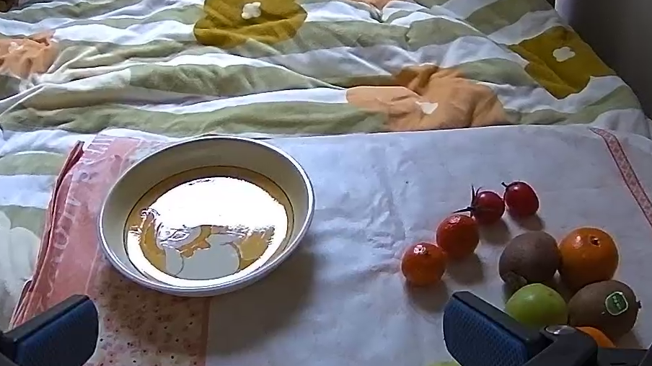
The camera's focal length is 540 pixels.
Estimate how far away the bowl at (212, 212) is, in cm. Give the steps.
True span ≈ 19.7 cm
Edge pixels: (99, 216), (311, 216)
Apparent span = 311 − 99 = 212 px
Depth = focal length × true span ÷ apparent span = 540 × 19.7 ÷ 212 = 50.2 cm
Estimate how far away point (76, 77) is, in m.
1.083
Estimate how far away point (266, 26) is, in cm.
111.9
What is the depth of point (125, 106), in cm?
101.4
